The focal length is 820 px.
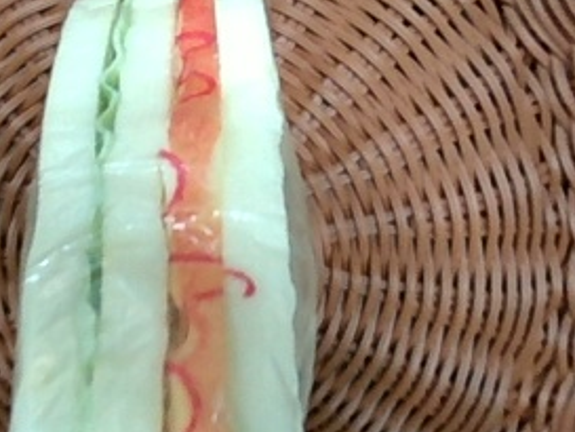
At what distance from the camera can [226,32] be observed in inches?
6.84

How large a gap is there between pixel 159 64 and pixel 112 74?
0.01 metres

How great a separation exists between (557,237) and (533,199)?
15 millimetres

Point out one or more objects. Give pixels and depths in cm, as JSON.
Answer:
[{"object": "sandwich", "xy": [161, 371], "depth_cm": 13.6}, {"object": "basket weave", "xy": [550, 159], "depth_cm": 22.7}]

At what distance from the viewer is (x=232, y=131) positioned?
0.16 meters

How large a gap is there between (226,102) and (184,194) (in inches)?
0.90

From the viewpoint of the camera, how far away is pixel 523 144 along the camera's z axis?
8.89 inches

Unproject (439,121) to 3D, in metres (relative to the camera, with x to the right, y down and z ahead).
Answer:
(0.040, -0.025, 0.220)

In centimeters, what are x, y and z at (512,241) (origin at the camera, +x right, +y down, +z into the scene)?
(6.1, 0.7, 22.9)

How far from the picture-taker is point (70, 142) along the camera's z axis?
0.531ft

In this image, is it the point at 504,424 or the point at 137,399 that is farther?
the point at 504,424

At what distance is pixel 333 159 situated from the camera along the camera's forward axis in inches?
8.72

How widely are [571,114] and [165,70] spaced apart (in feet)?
0.37

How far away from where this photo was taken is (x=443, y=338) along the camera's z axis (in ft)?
0.76

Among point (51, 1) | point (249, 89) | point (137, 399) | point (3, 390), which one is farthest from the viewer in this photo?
point (3, 390)

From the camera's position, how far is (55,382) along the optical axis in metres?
0.14

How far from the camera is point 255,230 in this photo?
15.0 centimetres

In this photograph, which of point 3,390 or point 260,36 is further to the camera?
point 3,390
